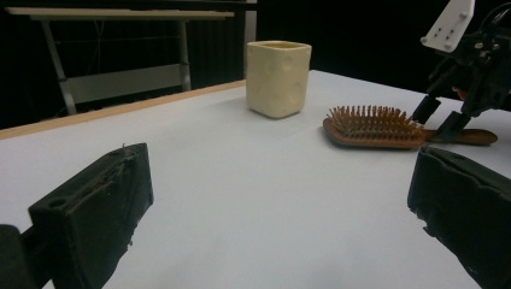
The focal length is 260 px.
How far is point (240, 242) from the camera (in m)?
0.198
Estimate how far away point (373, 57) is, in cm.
119.0
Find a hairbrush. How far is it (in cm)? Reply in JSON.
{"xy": [371, 125], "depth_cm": 35.3}
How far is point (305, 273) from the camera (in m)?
0.177
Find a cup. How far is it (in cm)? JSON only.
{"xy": [277, 58], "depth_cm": 37.2}
